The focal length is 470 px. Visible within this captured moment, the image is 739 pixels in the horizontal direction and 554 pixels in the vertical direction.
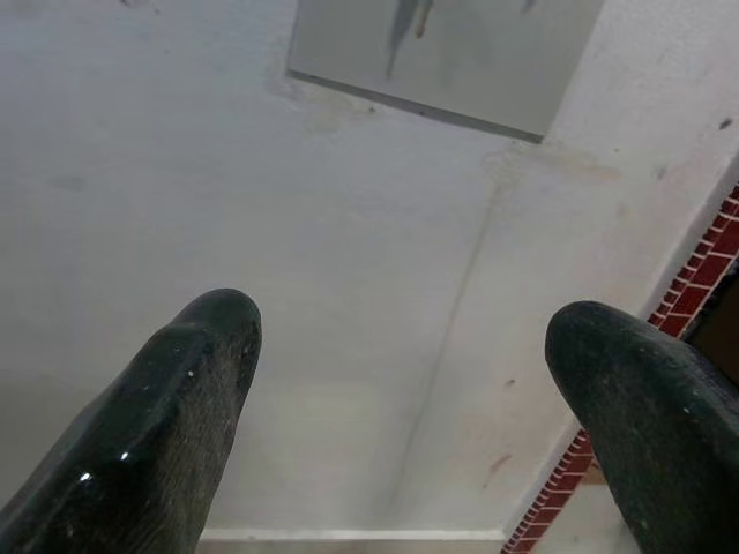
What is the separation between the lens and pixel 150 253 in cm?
52.8

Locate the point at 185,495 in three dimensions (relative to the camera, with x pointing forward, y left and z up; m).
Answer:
(0.066, 0.027, -0.031)

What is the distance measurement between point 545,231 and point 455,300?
0.478 ft

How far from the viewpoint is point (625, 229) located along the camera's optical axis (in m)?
0.621

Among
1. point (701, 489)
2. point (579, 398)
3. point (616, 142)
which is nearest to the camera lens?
point (701, 489)

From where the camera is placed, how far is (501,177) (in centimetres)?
55.1

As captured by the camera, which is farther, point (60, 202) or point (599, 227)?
point (599, 227)

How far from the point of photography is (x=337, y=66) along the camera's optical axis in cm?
45.8

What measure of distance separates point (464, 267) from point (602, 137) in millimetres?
222

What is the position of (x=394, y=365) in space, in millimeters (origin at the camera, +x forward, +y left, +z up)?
(672, -27, -123)

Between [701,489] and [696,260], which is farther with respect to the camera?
[696,260]

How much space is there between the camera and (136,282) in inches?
21.37

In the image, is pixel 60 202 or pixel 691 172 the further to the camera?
pixel 691 172

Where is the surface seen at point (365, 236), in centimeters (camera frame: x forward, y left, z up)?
(55.9, 1.2, 5.1)

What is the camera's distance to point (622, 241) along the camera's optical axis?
2.068 ft

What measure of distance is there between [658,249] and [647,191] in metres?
0.099

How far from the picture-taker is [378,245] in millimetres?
568

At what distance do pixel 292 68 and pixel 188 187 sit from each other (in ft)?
0.544

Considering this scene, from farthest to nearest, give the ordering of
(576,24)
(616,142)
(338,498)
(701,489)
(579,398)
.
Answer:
(338,498) → (616,142) → (576,24) → (579,398) → (701,489)

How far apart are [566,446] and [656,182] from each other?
0.479 meters

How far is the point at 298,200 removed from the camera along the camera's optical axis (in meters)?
0.524

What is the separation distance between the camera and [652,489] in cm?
7.0

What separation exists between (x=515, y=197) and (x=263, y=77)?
317 mm
